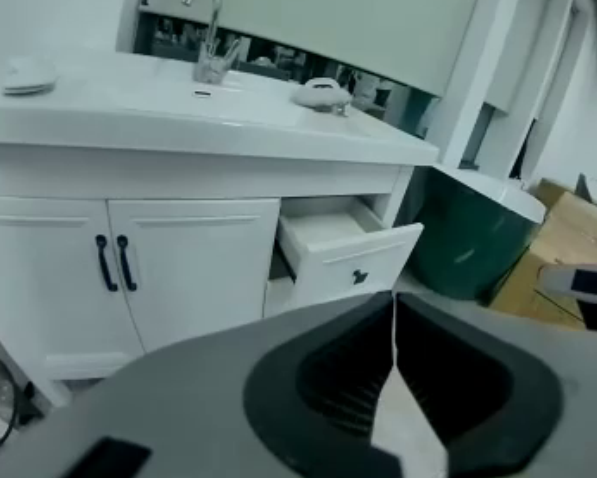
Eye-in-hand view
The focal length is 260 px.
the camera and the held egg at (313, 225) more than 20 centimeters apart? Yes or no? Not in this picture.
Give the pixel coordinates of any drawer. (351, 251)
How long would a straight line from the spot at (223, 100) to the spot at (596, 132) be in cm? 455.7
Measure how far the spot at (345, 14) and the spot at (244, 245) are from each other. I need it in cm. 103.5
